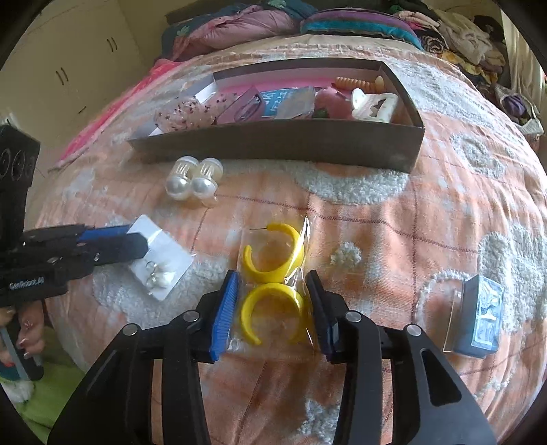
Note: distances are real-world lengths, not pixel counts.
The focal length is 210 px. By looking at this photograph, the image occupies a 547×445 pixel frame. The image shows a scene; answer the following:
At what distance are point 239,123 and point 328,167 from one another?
0.075 m

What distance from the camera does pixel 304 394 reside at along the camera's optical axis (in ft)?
0.261

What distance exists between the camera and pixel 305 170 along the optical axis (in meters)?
0.154

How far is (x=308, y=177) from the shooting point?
150mm

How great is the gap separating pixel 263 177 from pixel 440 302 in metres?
0.151

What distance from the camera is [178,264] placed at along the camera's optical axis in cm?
13.3

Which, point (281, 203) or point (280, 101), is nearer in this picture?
point (281, 203)

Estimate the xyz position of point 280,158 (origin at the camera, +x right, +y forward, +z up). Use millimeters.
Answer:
(7, 165, 54)

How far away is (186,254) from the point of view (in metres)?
0.138

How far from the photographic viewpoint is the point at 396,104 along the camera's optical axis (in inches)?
5.62

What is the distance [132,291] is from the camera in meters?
0.133

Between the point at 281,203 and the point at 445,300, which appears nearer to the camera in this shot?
the point at 445,300

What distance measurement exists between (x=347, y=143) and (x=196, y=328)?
0.143 m

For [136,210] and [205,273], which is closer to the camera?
[205,273]

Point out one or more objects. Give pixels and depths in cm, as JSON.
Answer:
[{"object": "pearl earrings", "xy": [193, 181], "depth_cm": 14.0}, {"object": "open box", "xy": [280, 144], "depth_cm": 15.2}]

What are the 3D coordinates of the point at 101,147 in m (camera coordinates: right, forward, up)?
(-0.408, 0.354, 0.184)

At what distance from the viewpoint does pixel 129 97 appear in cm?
60.5

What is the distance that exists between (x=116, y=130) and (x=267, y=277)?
0.559m
